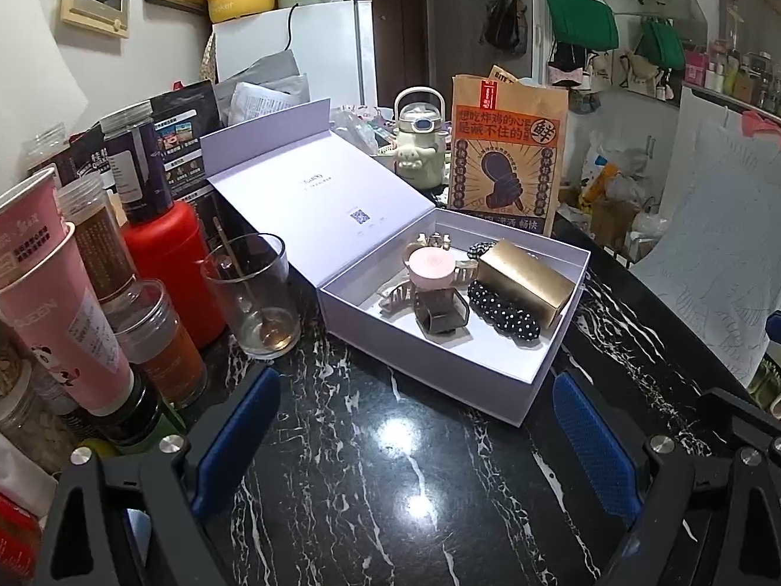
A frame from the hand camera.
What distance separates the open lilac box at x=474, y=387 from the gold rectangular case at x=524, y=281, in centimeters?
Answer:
Close to 12.8 centimeters.
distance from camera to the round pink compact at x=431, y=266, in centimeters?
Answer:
Close to 37.9 centimeters.
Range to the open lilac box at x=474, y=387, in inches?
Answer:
The camera is 11.2 inches from the open lilac box at x=474, y=387.
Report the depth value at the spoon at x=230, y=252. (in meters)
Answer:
The camera is 0.339 meters from the spoon at x=230, y=252.
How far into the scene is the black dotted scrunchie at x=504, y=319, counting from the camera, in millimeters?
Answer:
Roughly 362 millimeters from the viewpoint.
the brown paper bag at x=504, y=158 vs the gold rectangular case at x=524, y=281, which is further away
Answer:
Looks like the brown paper bag.
